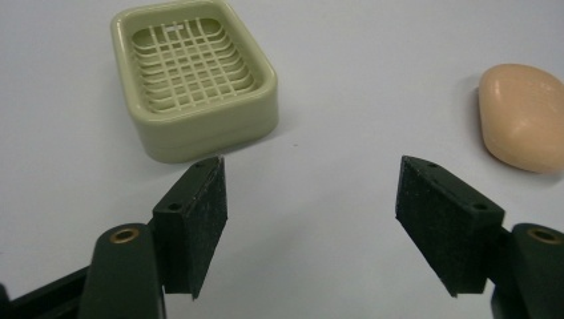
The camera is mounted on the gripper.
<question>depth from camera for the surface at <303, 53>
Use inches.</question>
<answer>That's 9.3 inches.</answer>
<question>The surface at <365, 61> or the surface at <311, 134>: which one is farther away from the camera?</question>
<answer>The surface at <365, 61> is deeper.</answer>
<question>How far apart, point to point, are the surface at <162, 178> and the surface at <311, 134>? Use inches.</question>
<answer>They're about 3.7 inches apart.</answer>
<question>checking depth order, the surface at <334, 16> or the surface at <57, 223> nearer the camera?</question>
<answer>The surface at <57, 223>, it seems.</answer>
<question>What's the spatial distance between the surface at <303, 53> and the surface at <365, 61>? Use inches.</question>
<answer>Just about 2.0 inches.</answer>
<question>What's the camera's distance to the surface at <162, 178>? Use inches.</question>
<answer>Looks like 6.4 inches.</answer>
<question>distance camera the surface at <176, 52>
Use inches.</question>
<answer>Roughly 8.0 inches from the viewpoint.</answer>
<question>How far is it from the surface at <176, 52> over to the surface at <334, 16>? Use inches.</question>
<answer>About 6.1 inches apart.</answer>
